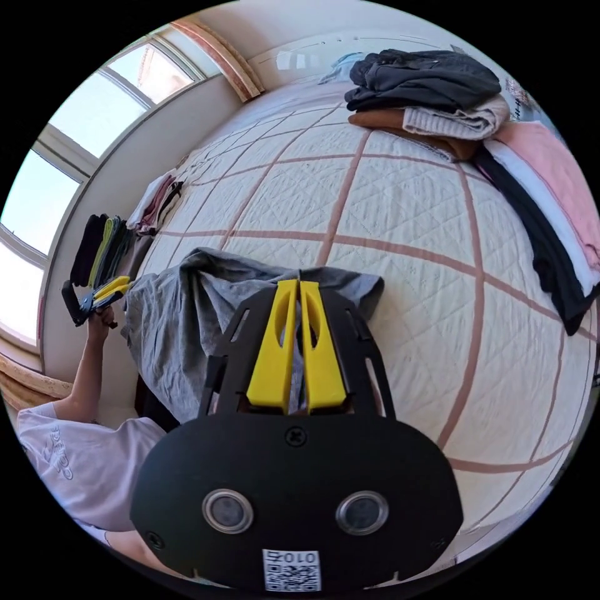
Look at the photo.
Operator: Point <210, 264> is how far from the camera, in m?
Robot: 0.245 meters.
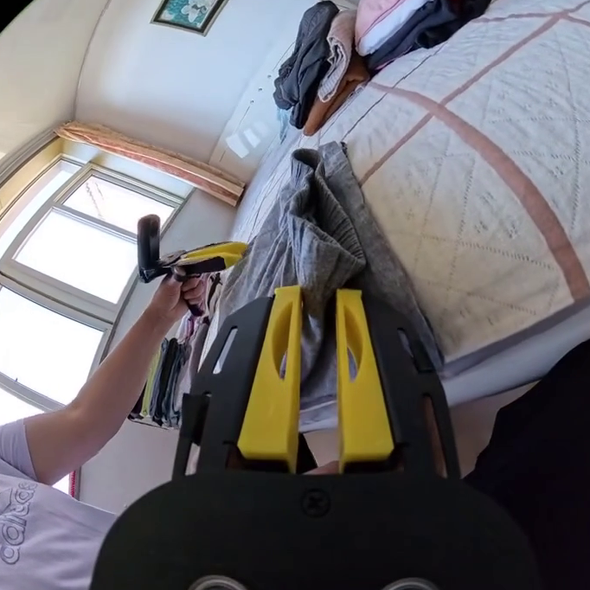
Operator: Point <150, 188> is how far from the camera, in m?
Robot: 2.207 meters.
